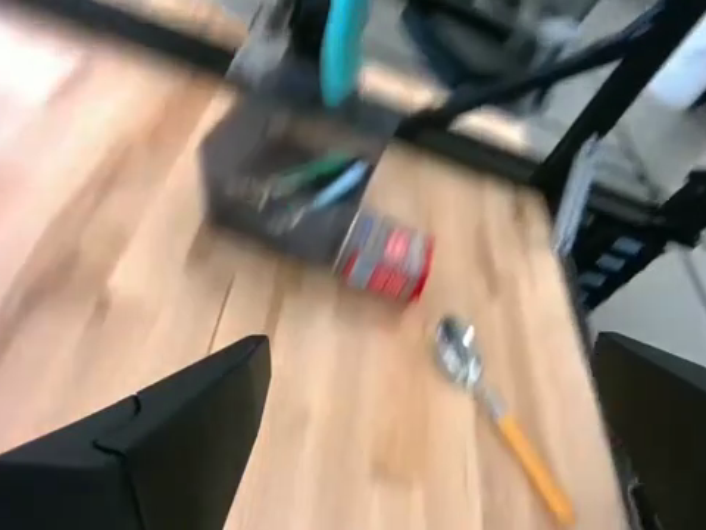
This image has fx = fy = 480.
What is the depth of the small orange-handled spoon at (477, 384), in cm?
39.4
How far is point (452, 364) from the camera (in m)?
0.424
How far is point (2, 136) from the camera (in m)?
0.407
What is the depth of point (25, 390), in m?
0.295
